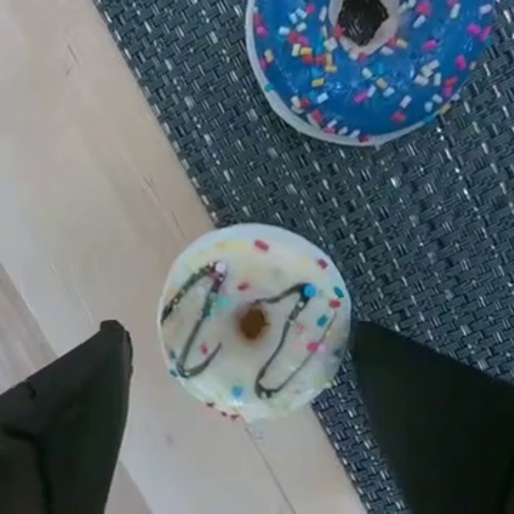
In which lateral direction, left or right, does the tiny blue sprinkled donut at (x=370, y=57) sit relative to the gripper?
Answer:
right
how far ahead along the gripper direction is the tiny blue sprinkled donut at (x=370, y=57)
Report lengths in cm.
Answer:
0.6
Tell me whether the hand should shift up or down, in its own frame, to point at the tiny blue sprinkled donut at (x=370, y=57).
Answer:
up
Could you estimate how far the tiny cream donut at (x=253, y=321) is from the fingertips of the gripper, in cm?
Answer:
0.5
